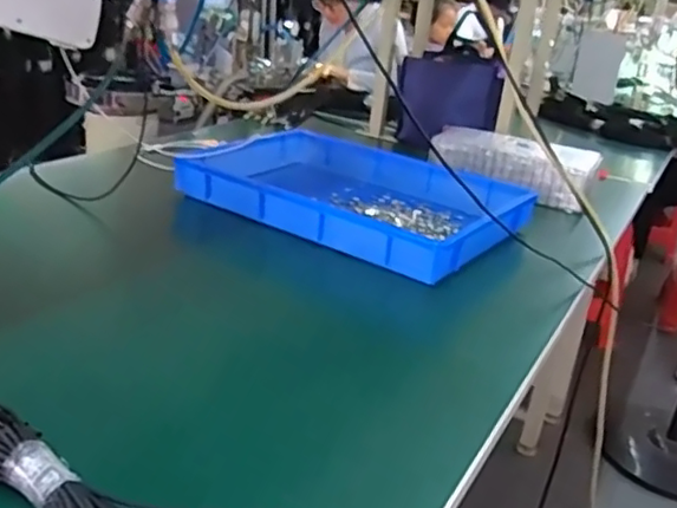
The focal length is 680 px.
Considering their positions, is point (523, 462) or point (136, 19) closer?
point (136, 19)

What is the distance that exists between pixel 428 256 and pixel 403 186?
1.227 ft

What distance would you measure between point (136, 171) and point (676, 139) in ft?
4.676

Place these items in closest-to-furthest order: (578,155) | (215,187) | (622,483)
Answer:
(215,187), (578,155), (622,483)

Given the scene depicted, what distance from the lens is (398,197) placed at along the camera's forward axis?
127.3 centimetres

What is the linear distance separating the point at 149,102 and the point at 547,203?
1.073 metres

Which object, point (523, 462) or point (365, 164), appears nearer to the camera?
point (365, 164)

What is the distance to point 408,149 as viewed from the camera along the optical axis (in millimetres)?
1650

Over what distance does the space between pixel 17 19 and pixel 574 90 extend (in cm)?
201.8

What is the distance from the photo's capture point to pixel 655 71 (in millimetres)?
2271

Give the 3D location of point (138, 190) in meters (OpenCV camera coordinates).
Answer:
(-0.422, -0.134, 1.443)

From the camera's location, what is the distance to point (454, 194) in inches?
48.97

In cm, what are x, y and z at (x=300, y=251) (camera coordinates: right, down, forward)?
(-6.0, -0.5, 108.4)

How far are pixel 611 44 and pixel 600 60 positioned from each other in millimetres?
63

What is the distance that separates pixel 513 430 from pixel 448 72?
89.5 centimetres

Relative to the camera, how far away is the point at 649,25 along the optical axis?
7.443 feet

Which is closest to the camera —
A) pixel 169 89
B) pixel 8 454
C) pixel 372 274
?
pixel 8 454

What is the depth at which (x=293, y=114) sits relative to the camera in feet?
5.840

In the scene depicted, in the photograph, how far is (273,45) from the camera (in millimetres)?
2059

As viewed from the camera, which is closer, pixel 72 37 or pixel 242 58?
pixel 72 37

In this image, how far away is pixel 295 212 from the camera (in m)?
1.048

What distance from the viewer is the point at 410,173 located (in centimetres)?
129.1

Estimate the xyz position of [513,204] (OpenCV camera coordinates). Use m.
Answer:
(0.292, -0.082, 1.141)
